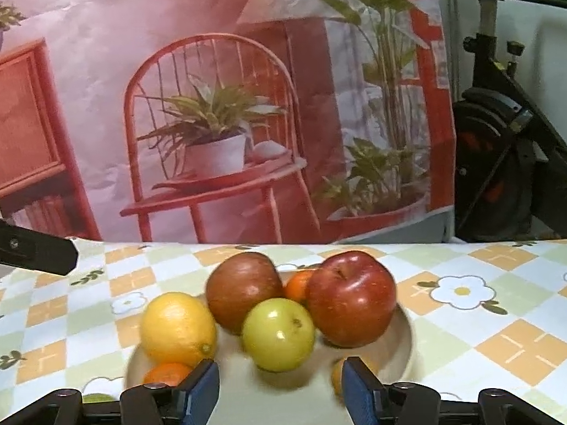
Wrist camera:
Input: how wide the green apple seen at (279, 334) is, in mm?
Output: 47
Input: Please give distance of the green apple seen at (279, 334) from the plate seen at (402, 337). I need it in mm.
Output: 81
